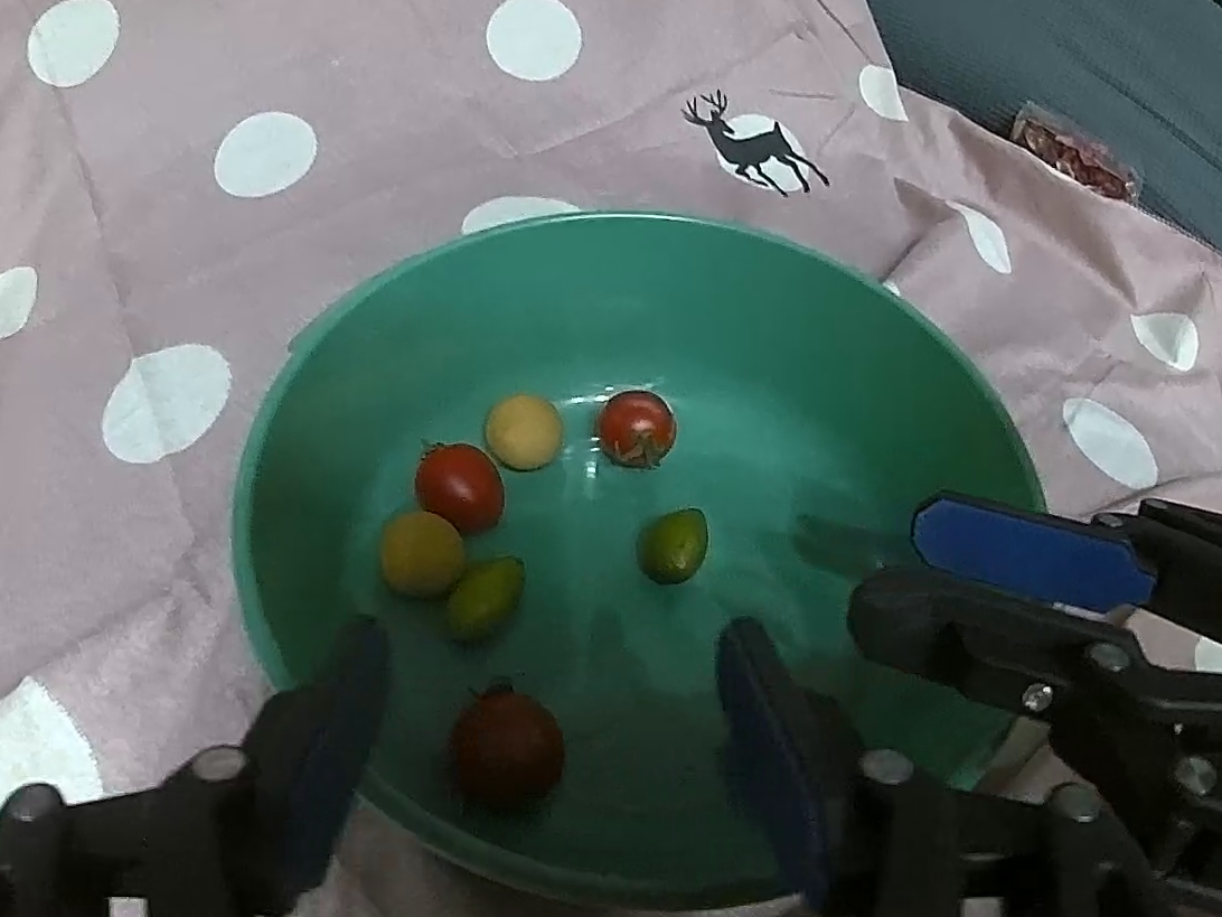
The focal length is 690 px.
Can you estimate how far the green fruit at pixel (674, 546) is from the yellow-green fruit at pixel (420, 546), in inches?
~3.1 inches
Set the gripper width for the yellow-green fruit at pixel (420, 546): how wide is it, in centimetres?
Around 2.6 centimetres, I'd say.
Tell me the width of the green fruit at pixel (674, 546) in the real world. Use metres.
0.022 metres or so.
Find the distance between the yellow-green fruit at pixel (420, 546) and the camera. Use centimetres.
20.5 centimetres or so.
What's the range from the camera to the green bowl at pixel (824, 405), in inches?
About 9.2 inches.
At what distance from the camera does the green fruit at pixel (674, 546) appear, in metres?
Somewhere near 0.211 metres.
